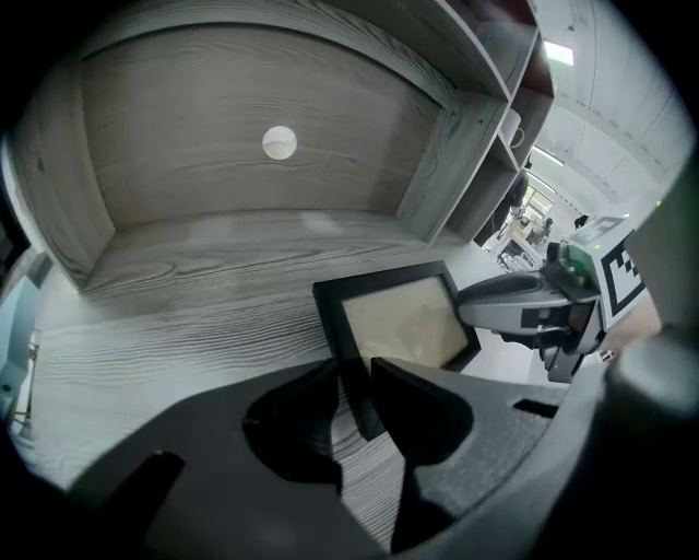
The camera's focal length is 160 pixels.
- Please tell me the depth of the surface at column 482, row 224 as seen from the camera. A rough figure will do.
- approximately 43 centimeters
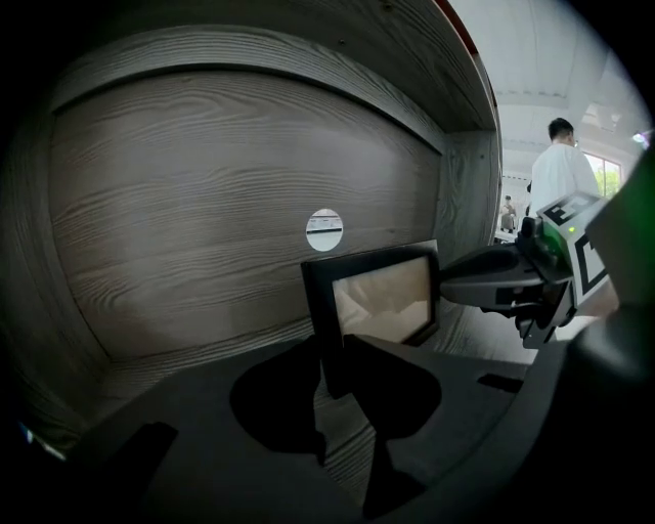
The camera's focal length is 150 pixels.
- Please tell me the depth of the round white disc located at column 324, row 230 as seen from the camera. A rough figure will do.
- approximately 18 centimeters
